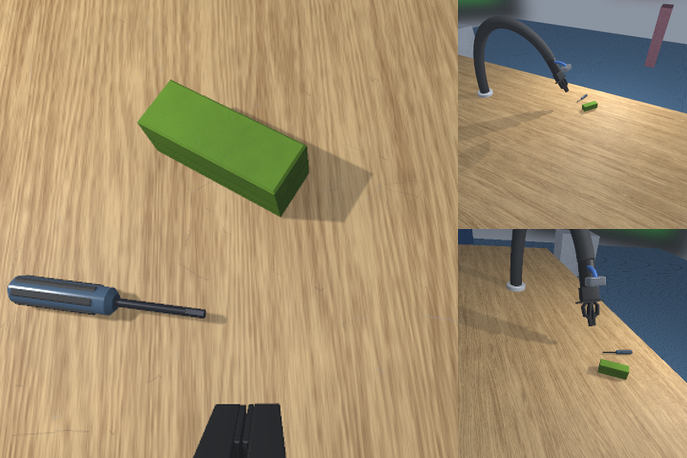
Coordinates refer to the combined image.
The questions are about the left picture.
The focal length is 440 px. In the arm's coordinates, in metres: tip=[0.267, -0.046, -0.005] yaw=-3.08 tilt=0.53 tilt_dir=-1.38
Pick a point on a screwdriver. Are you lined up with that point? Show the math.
Screwdriver: pixel (82, 298)
Spot straight below the gripper: (279, 411)
Offset right in the picture ≈ -0.100 m
Offset up in the picture ≈ 0.057 m
Picture right, in the arm's axes = (cos(yaw), sin(yaw)) = (cos(-3.08), sin(-3.08)) = (-0.998, -0.062)
Picture up, in the arm's axes = (-sin(yaw), cos(yaw)) = (0.062, -0.998)
Move = offset right * picture right + offset up * picture up = -0.100 * (-0.998, -0.062) + 0.057 * (0.062, -0.998) = (0.103, -0.051) m
New position = tip + move = (0.267, -0.046) + (0.103, -0.051) = (0.370, -0.097) m
Length of the move = sqrt(0.103^2 + (-0.051)^2) = 0.115 m
Lined up (within 0.02 m)? 0.115 >= 0.02, so no
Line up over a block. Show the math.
Block: pixel (227, 147)
Spot straight below the gripper: (279, 411)
Offset right in the picture ≈ -0.021 m
Offset up in the picture ≈ 0.130 m
Picture right, in the arm's axes = (cos(yaw), sin(yaw)) = (cos(-3.08), sin(-3.08)) = (-0.998, -0.062)
Picture up, in the arm's axes = (-sin(yaw), cos(yaw)) = (0.062, -0.998)
Move = offset right * picture right + offset up * picture up = -0.021 * (-0.998, -0.062) + 0.130 * (0.062, -0.998) = (0.029, -0.128) m
New position = tip + move = (0.267, -0.046) + (0.029, -0.128) = (0.296, -0.174) m
Length of the move = sqrt(0.029^2 + (-0.128)^2) = 0.131 m
Already lined up (within 0.02 m)? 0.131 >= 0.02, so no
